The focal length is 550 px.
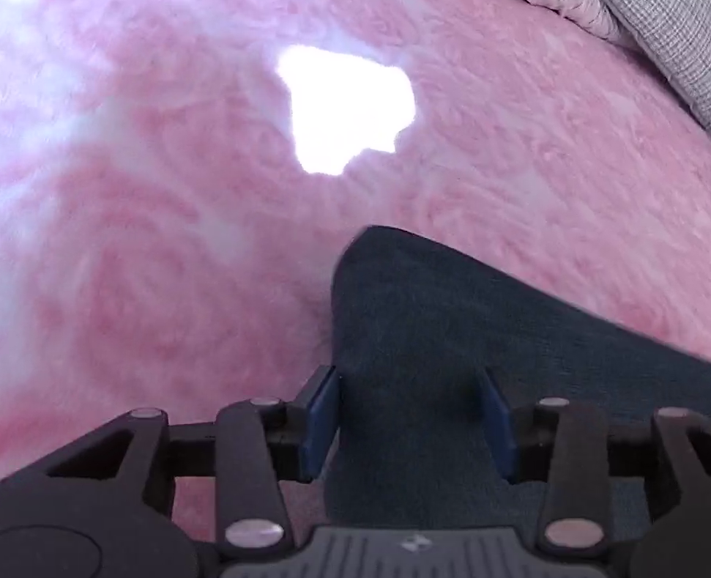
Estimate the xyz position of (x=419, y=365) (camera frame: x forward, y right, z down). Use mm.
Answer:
(156, 18, 22)

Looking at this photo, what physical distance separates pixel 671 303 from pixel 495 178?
6.76 inches

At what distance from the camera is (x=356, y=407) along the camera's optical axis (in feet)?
0.480

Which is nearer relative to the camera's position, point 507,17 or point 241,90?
point 241,90

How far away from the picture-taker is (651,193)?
484 mm

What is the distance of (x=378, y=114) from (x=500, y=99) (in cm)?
16.1

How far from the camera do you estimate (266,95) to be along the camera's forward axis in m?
0.284

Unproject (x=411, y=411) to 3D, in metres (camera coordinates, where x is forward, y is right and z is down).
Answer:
(0.149, 0.015, 0.034)

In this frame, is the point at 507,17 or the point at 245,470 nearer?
the point at 245,470

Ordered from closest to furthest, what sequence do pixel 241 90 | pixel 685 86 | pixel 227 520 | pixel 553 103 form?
pixel 227 520
pixel 241 90
pixel 553 103
pixel 685 86

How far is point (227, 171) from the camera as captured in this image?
237 millimetres

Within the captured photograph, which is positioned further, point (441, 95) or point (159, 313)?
point (441, 95)

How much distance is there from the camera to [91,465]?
0.083 metres

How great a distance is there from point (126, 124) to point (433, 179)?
176mm

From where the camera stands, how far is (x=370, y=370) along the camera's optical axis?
0.151 metres

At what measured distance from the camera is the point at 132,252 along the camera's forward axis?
19.0cm

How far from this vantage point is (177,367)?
17.2cm

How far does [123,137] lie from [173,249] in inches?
2.50

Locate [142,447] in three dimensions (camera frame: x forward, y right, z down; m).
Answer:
(0.084, -0.036, 0.027)

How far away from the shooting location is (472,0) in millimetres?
562

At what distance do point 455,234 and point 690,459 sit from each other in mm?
230

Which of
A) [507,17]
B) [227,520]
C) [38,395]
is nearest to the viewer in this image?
[227,520]

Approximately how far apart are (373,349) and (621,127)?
21.39 inches
